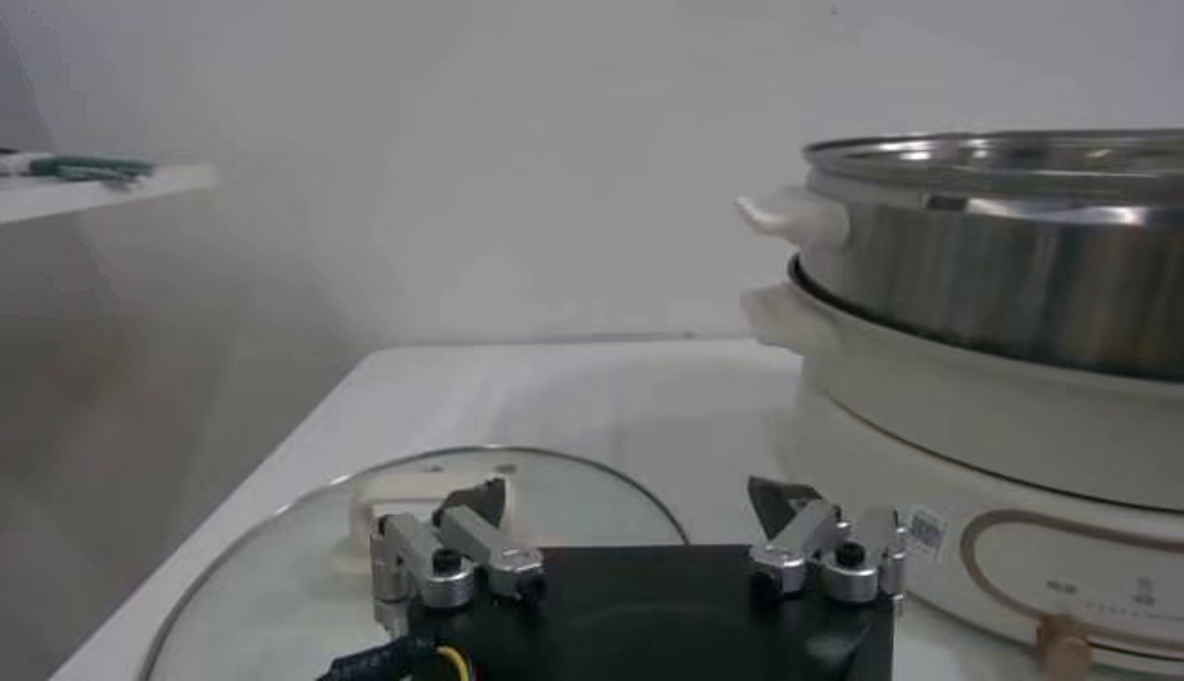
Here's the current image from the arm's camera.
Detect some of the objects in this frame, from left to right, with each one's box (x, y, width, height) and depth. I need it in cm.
- white wall shelf: [0, 165, 216, 59]; 36.3 cm
- glass pot lid: [141, 446, 545, 235]; 33.4 cm
- stainless steel steamer pot: [738, 130, 446, 251]; 22.0 cm
- white electric cooker: [738, 131, 446, 548]; 24.4 cm

